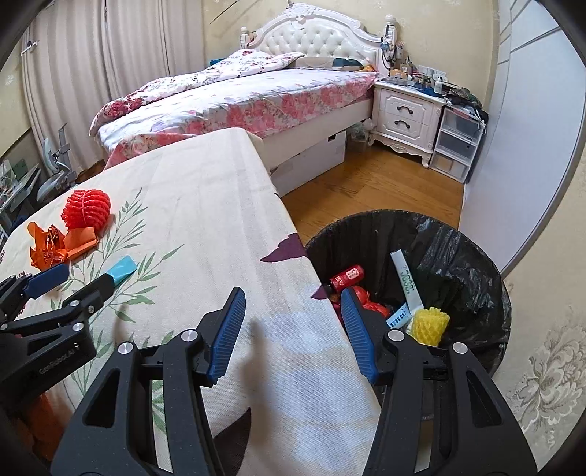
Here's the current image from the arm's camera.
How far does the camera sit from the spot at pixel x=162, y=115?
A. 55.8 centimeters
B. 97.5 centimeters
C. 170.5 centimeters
A. 55.8 centimeters
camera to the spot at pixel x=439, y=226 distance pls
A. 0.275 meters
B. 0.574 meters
A. 0.275 meters
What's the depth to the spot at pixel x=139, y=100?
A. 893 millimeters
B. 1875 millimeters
A. 893 millimeters
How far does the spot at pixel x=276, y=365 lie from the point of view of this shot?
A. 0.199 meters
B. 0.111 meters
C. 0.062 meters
B. 0.111 meters
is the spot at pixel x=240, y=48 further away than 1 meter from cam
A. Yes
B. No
A. Yes
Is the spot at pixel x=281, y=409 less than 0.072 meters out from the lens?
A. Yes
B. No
B. No
